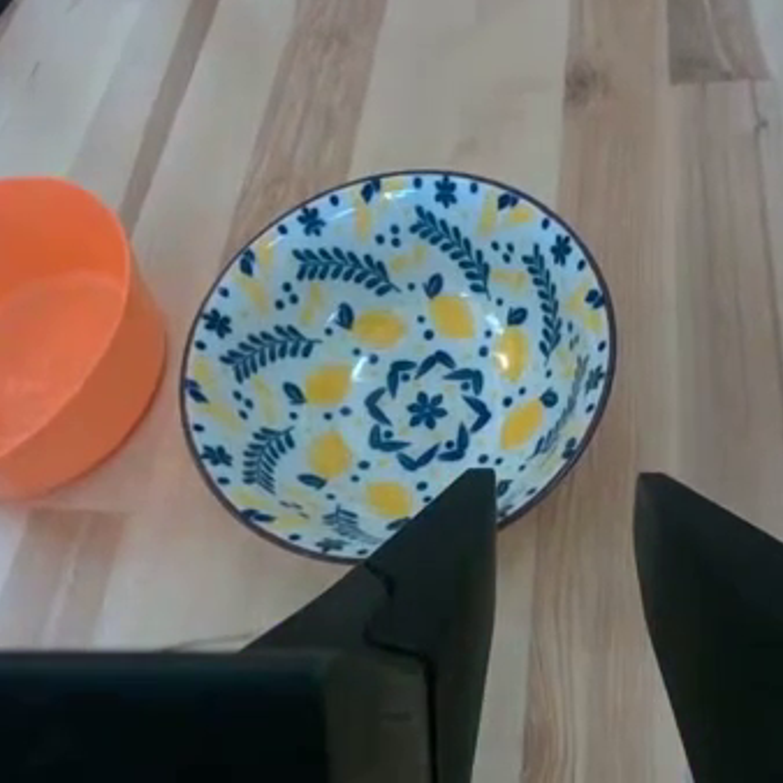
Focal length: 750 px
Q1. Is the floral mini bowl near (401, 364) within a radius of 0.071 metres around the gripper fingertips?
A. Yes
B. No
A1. B

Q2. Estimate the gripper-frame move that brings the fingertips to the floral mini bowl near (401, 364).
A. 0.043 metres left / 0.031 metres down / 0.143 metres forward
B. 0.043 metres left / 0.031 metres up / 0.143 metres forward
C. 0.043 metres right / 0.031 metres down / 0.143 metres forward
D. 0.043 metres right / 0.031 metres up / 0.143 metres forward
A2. A

